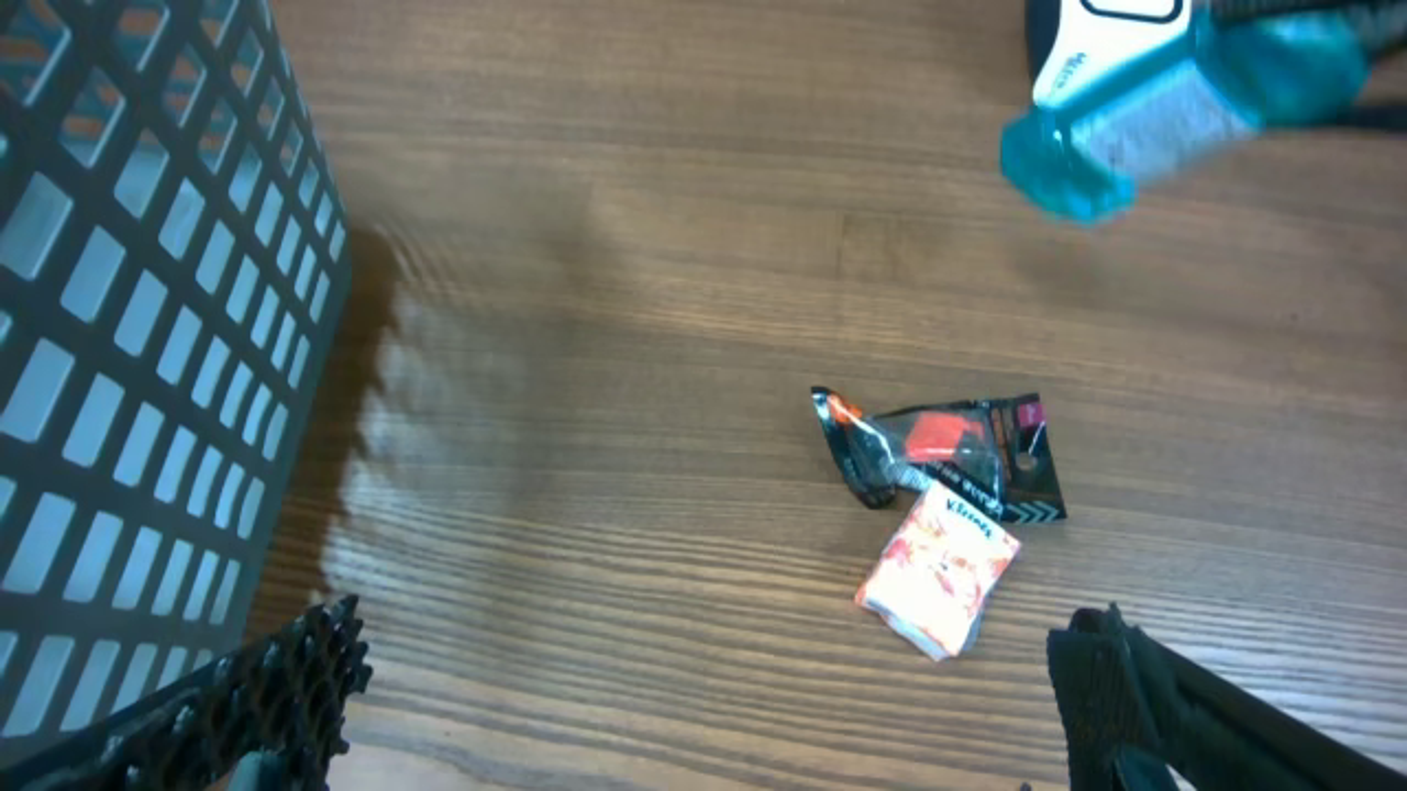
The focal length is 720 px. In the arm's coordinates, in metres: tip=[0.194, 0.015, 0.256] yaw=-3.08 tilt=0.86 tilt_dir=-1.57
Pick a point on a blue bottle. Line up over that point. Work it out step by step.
Blue bottle: at (1247, 78)
Going straight down, the gripper lands at: (662, 686)
Error right in the picture ≈ 0.234 m
Error up in the picture ≈ 0.233 m
Picture right, in the arm's axes = (cos(yaw), sin(yaw)) = (cos(-3.08), sin(-3.08)) = (-0.998, -0.062)
Picture up, in the arm's axes = (-sin(yaw), cos(yaw)) = (0.062, -0.998)
Move = error right · picture right + error up · picture up = 0.234 · (-0.998, -0.062) + 0.233 · (0.062, -0.998) = (-0.219, -0.247) m
Goal = tip + move = (0.194, 0.015) + (-0.219, -0.247) = (-0.025, -0.232) m
Distance to move = √((-0.219)² + (-0.247)²) = 0.330 m
Lined up already (within 0.02 m)? 0.330 ≥ 0.02, so no
